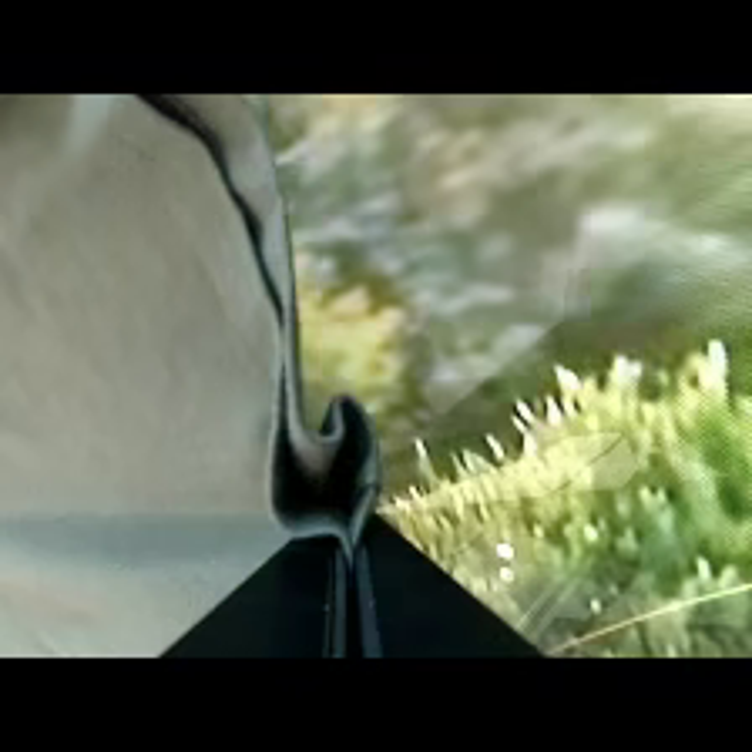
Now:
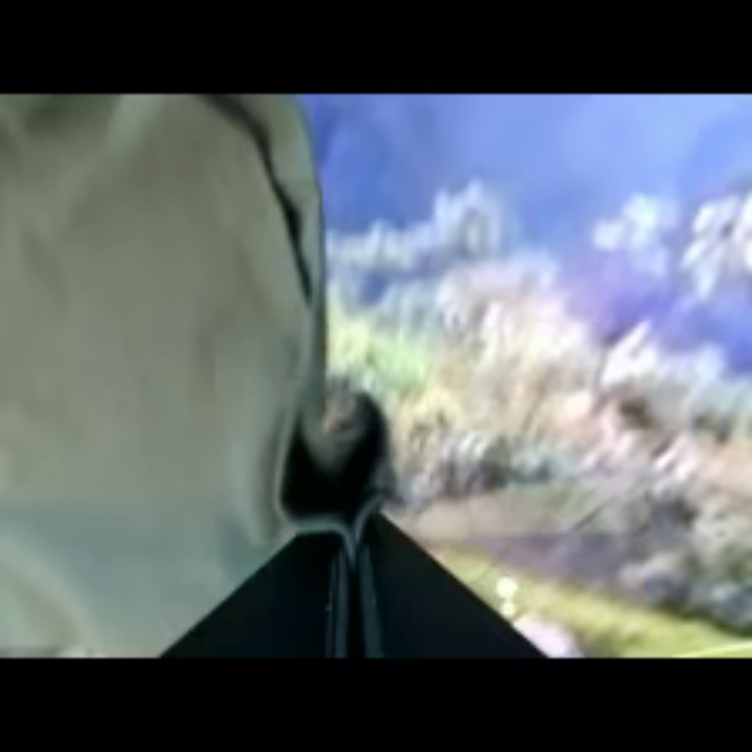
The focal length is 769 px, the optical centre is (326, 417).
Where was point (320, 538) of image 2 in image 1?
on the gripper
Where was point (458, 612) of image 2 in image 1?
on the gripper
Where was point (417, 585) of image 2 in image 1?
on the gripper
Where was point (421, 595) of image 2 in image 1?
on the gripper
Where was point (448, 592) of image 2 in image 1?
on the gripper
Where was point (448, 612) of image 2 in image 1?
on the gripper
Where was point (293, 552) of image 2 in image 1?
on the gripper
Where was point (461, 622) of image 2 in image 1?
on the gripper
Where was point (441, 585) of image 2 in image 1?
on the gripper
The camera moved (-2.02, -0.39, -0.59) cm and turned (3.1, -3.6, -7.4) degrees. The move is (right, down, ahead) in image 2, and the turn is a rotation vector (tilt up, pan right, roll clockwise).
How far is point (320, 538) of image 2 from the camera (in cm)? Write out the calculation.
In image 1: it moves with the camera, so can't triangulate
Depth ≈ 14.4 cm
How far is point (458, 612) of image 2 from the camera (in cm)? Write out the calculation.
In image 1: it moves with the camera, so can't triangulate
Depth ≈ 11.4 cm
